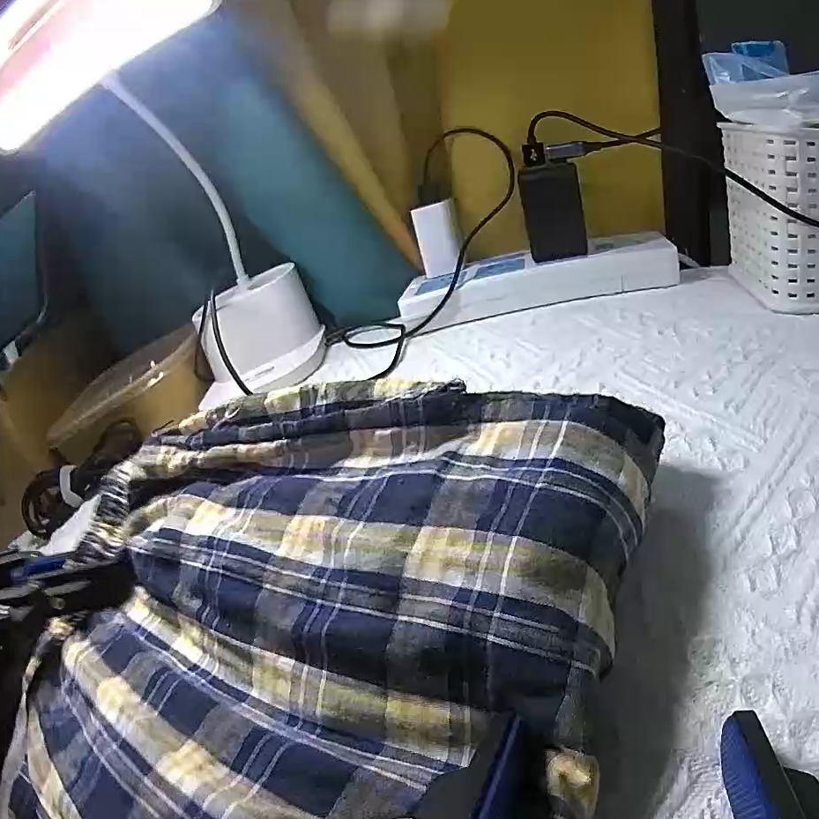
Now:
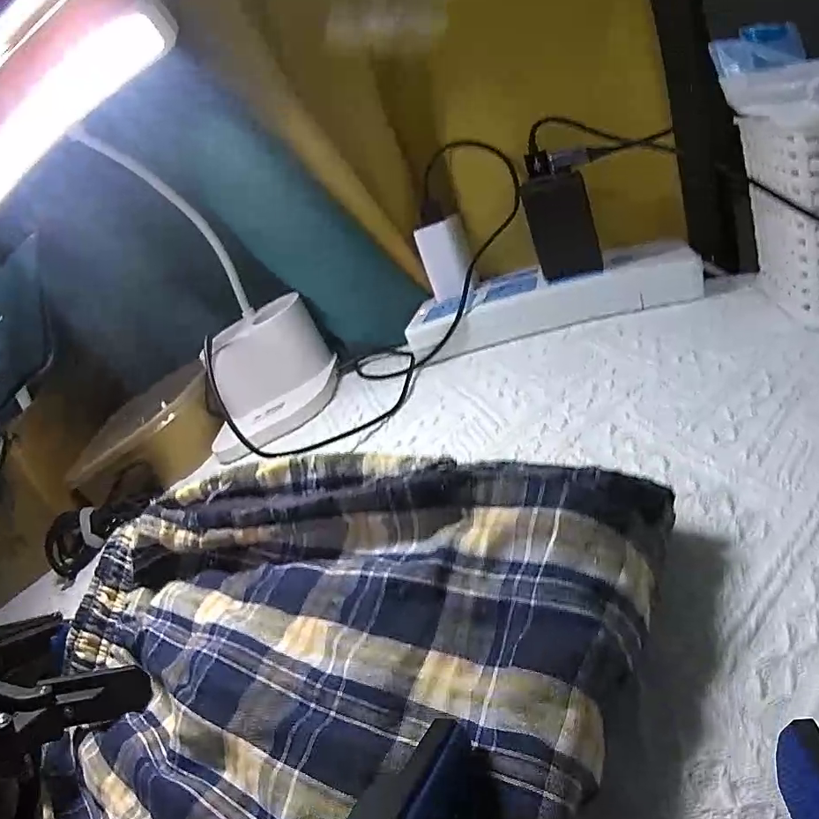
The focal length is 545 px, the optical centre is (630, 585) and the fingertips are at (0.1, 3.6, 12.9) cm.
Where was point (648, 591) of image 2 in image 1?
[643, 498]
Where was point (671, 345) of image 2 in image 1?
[652, 320]
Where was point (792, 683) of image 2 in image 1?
[777, 579]
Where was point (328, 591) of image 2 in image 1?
[326, 490]
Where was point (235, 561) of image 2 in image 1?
[232, 474]
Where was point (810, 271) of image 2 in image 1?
[780, 259]
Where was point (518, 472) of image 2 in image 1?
[524, 396]
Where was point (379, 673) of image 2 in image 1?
[374, 556]
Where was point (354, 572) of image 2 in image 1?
[357, 478]
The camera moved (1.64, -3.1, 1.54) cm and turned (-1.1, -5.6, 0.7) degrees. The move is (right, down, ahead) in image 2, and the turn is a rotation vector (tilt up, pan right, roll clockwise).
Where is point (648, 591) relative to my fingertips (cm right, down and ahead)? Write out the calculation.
Match in image 1: (643, 498)
Lens distortion: small
With the camera's turn undone = (643, 498) rotated by (1.1, 5.6, -0.7) degrees = (696, 486)
Shift in y = 486 − 591 = -105 px
Pixels from centre = 486 − 585 = -99 px
Depth = (focal length × move down − pixels from centre × move ahead) / shift = (545 × (-3.1) − (-99) × 1.54) / (-105) = (-1689.5 − (-152.46)) / (-105) = -1537.04 / (-105) = 14.6 cm
Right of the camera = (x − centre x) × depth / focal length = (648 − 630) × 14.6 / 545 = 0.5 cm
Down from the camera = (y − centre y) × depth / focal length = (591 − 585) × 14.6 / 545 = 0.2 cm
Offset = (right, down, depth) − fingertips = (0.5, 0.2, 14.6) − (0.1, 3.6, 12.9) = (0.4, -3.4, 1.7) cm
Between the fingers? no
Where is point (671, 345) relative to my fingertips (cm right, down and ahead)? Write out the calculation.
Match in image 1: (652, 320)
Lens distortion: too large to triangulate
Estimated depth ≈ 25.9 cm
Right of the camera ≈ 2.1 cm
Down from the camera ≈ -12.3 cm
Offset = (right, down, depth) − fingertips = (2.1, -12.3, 25.9) − (0.1, 3.6, 12.9) = (2.0, -15.9, 13.0) cm
Between the fingers? no
